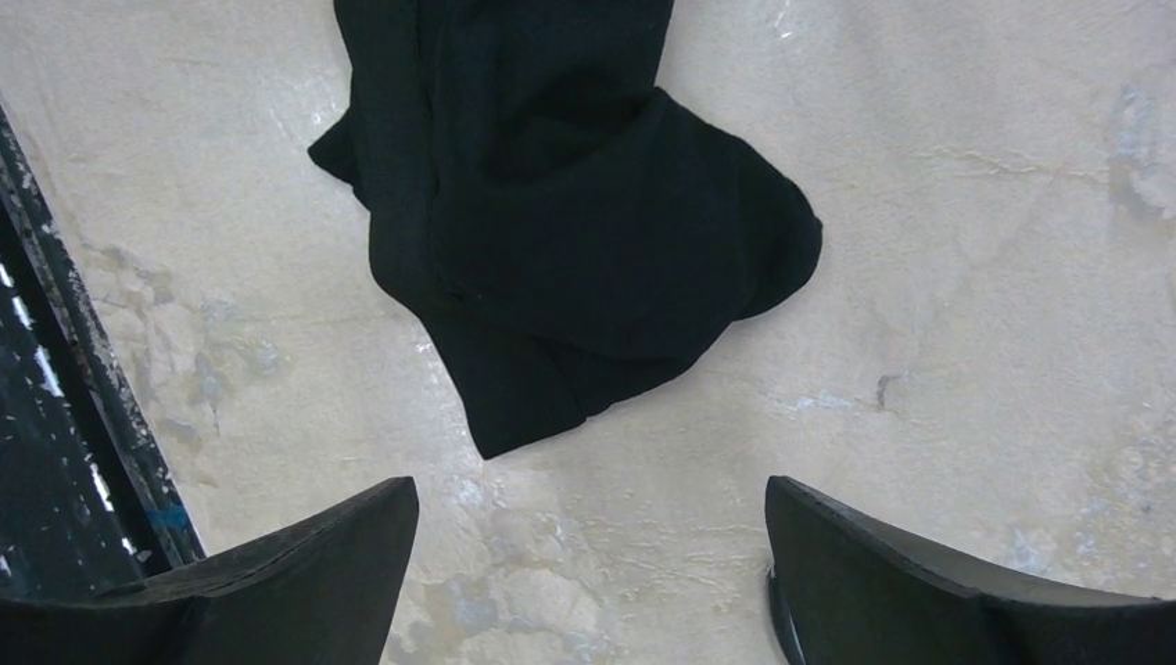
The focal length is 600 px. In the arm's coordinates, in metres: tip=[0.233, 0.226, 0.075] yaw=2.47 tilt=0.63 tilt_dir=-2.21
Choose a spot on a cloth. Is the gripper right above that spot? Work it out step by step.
Cloth: pixel (594, 229)
Going straight down, the gripper lands at: (594, 421)
Gap right in the image ≈ 0.002 m
Gap up in the image ≈ 0.064 m
Image right, in the arm's axes = (cos(yaw), sin(yaw)) = (cos(2.47), sin(2.47)) = (-0.783, 0.622)
Image up, in the arm's axes = (-sin(yaw), cos(yaw)) = (-0.622, -0.783)
Move = gap right × image right + gap up × image up = 0.002 × (-0.783, 0.622) + 0.064 × (-0.622, -0.783) = (-0.041, -0.049) m
Target = tip + move = (0.233, 0.226) + (-0.041, -0.049) = (0.192, 0.177) m
Length of the move = √((-0.041)² + (-0.049)²) = 0.064 m
Lined up (within 0.02 m)? 0.064 ≥ 0.02, so no
